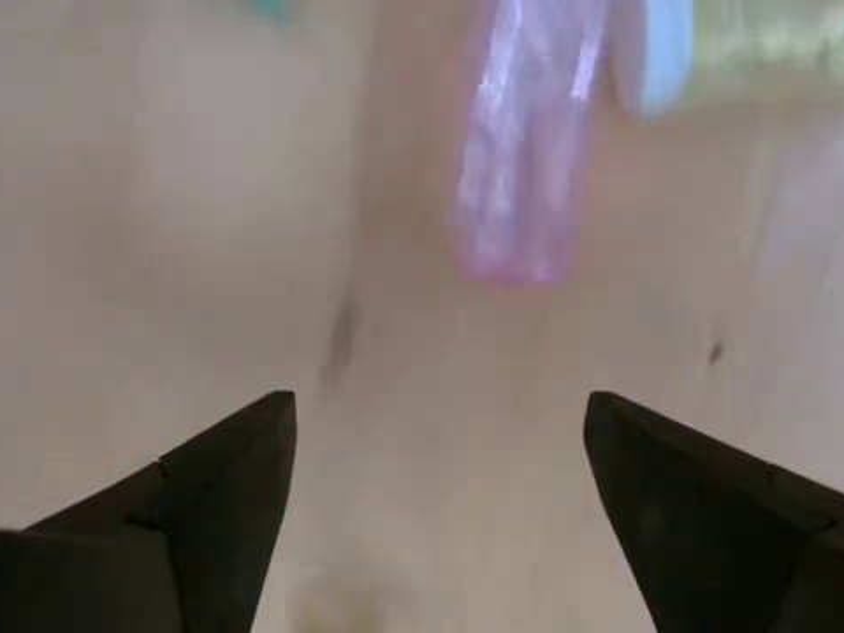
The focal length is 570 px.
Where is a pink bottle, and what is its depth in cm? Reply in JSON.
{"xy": [533, 95], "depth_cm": 12.3}
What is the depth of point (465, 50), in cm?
12.0
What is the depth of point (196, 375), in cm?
13.7
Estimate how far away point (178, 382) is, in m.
0.138
